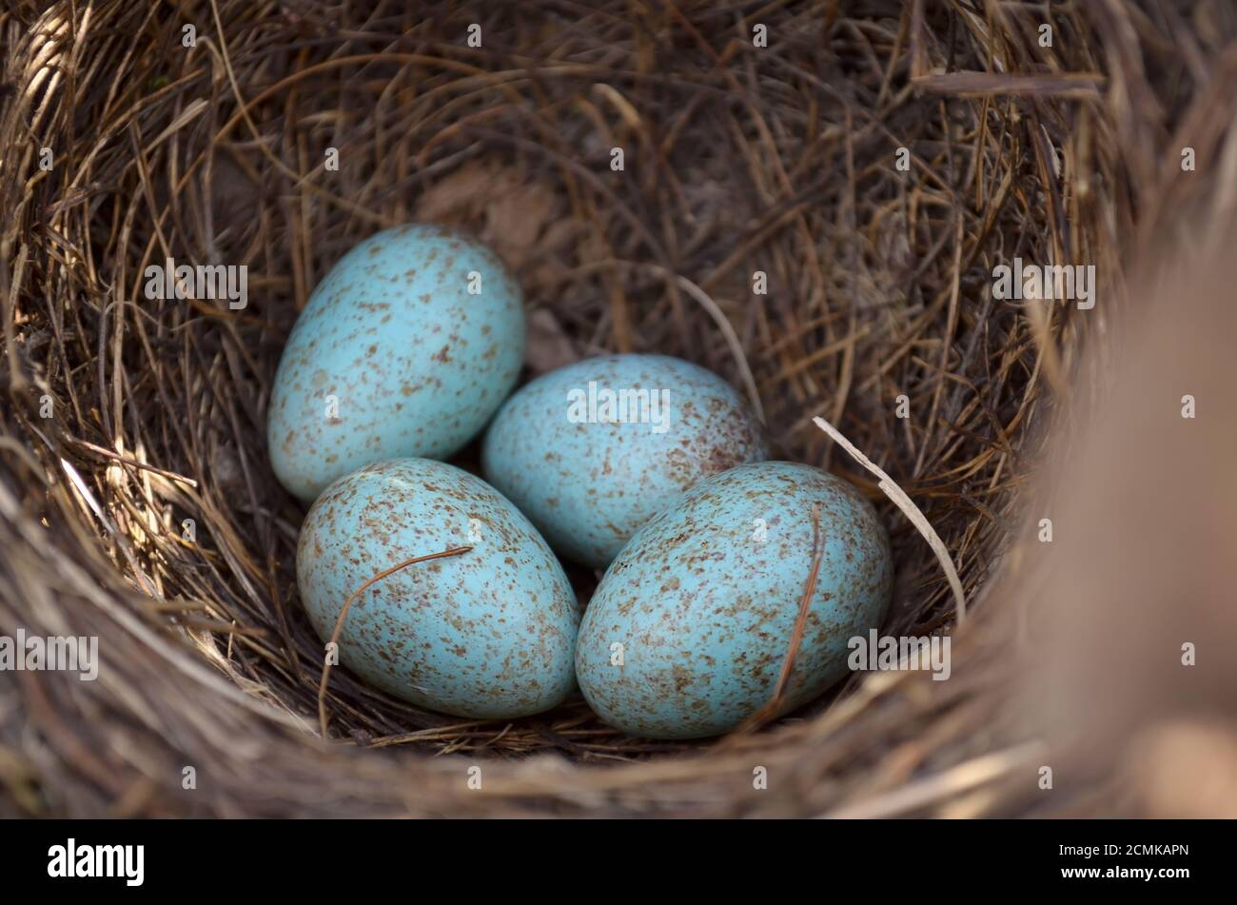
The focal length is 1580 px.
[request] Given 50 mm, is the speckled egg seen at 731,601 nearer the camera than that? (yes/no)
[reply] no
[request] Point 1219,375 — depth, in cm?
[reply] 11 cm
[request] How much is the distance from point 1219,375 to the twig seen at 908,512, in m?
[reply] 0.03 m
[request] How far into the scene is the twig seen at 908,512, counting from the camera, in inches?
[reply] 5 in
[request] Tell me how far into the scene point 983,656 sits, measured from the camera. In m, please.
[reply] 0.11 m
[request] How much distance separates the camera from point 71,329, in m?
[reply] 0.14 m
